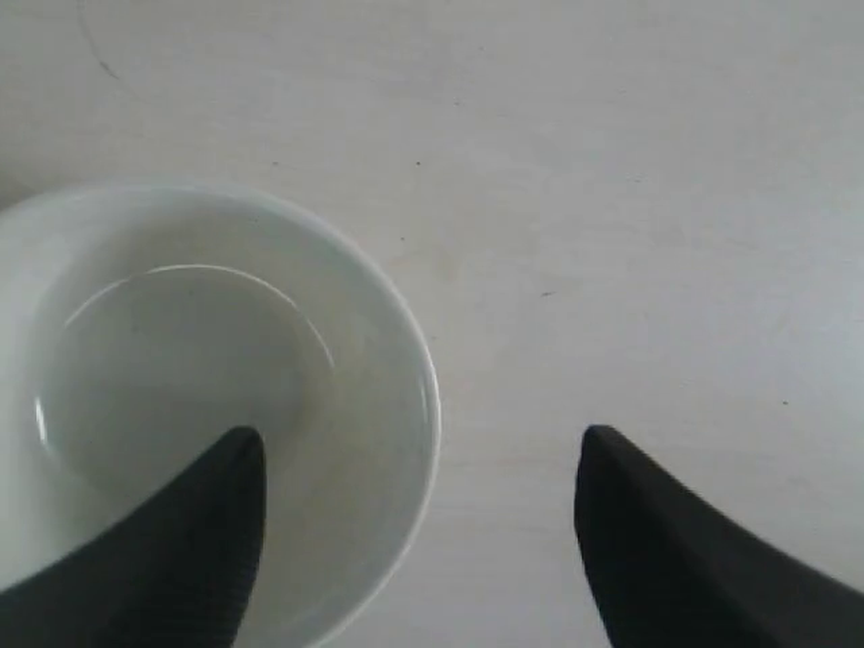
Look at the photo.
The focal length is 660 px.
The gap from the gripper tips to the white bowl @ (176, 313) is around 0.117 m.
